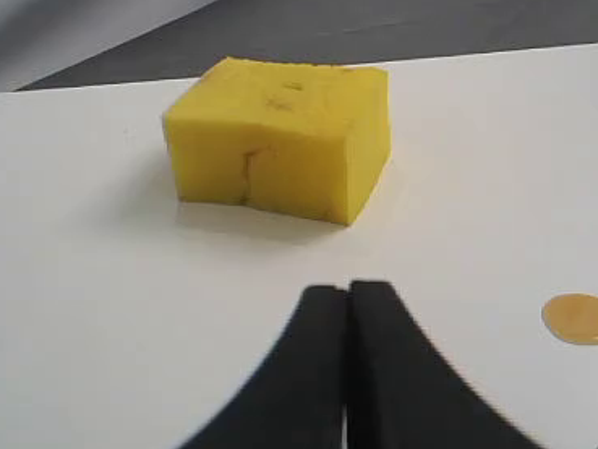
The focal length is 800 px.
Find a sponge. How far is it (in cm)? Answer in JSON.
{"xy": [281, 138], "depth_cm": 46.8}
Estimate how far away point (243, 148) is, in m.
0.481
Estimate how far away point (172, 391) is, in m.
0.380
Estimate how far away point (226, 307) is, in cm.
43.0
